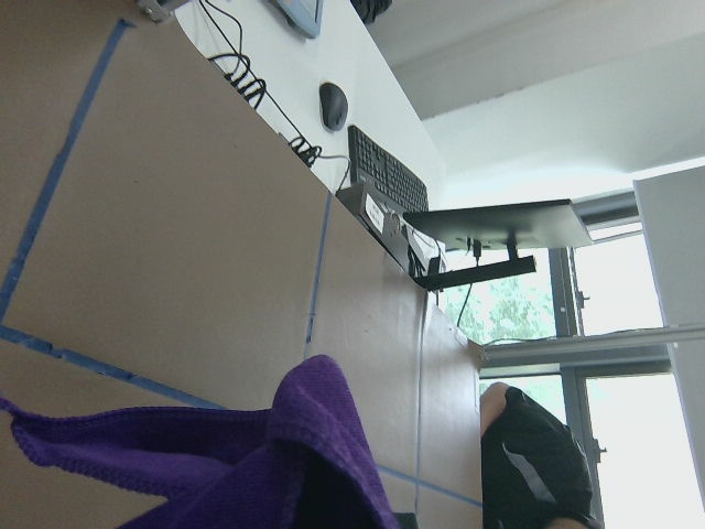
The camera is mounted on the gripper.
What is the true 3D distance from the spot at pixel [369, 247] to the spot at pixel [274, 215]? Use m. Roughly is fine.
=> 0.26 meters
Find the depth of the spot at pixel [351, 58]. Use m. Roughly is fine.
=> 1.27 meters
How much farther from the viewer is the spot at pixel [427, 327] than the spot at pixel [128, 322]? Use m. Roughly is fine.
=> 0.59 meters
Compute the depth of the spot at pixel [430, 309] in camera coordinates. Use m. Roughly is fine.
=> 1.08 meters
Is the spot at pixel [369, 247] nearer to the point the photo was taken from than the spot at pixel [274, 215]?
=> no
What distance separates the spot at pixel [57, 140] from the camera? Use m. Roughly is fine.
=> 0.44 meters
